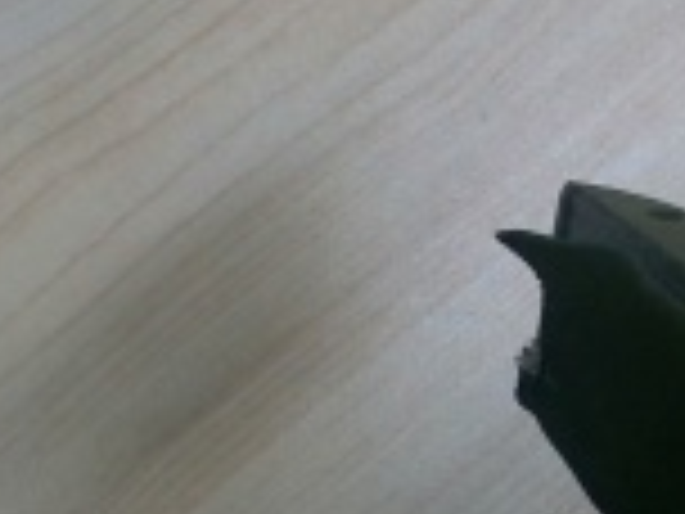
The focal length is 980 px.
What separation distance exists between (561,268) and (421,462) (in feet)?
0.20

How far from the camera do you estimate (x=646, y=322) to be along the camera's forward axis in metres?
0.09

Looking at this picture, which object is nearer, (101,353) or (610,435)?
(610,435)

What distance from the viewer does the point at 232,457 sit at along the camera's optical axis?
155 mm

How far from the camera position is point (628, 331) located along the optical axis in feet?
0.32

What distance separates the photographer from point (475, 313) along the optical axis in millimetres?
161

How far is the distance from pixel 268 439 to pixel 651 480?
75 mm

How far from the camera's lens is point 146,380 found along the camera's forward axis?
0.498ft

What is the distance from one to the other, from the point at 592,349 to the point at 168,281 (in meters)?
0.07

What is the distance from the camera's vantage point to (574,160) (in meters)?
0.16

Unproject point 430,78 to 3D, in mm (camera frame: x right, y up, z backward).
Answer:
(13, 28, -157)

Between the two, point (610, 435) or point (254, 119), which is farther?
point (254, 119)

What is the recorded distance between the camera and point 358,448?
6.26 inches

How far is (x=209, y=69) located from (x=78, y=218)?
3.1 centimetres

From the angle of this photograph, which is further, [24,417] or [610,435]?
[24,417]

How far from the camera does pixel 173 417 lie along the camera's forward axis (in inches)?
6.02

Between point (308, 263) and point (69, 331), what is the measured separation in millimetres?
39

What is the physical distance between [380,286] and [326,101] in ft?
0.10

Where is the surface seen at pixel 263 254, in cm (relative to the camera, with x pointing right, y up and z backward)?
(-1.3, 0.0, -15.4)

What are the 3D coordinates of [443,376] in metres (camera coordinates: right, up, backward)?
(0.015, -0.019, -0.161)

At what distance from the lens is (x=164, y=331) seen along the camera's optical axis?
0.498ft
